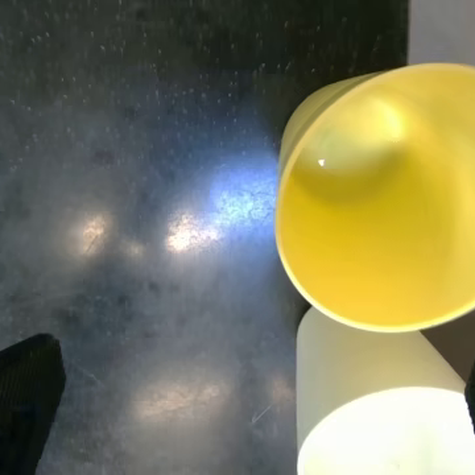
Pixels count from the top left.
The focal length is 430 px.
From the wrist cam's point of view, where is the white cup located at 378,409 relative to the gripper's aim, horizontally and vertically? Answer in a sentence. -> To point right at the white cup located at 378,409, I need to shift 43 mm right and 41 mm down.
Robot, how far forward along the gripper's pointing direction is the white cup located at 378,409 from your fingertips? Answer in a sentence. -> Counting only the direction the gripper points, the white cup located at 378,409 is ahead of the jaw tips by 35 mm.
